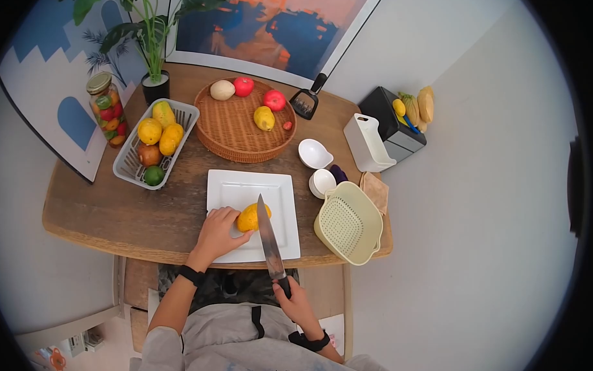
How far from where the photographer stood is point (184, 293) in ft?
0.998

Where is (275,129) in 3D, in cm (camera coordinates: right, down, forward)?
(-6.8, -18.9, 65.3)

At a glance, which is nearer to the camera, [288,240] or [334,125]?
[288,240]

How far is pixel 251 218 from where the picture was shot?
0.432 meters

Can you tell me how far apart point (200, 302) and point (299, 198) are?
1.373ft

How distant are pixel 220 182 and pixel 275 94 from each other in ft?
1.168

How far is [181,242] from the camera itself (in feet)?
1.328

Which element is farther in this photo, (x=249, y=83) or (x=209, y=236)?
(x=249, y=83)

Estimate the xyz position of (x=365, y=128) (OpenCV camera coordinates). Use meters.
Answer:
(0.320, -0.256, 0.843)

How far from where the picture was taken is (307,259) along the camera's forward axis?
0.532 meters

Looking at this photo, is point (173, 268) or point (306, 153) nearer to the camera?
point (173, 268)

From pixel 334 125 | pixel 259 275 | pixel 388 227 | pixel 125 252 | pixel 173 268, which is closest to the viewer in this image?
pixel 125 252

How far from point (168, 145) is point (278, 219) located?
344 mm

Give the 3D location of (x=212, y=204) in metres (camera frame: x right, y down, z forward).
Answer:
(-0.205, 0.047, 0.457)

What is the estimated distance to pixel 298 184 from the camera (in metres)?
0.616

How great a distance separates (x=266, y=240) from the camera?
16.99 inches

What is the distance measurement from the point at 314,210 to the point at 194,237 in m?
0.351

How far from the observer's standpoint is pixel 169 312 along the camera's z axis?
10.42 inches

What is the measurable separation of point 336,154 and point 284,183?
11.02 inches

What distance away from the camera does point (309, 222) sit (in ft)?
1.893

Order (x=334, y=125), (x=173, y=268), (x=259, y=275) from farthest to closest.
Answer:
(x=334, y=125), (x=259, y=275), (x=173, y=268)

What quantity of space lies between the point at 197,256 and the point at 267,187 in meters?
0.269

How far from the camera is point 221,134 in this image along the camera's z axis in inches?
21.88
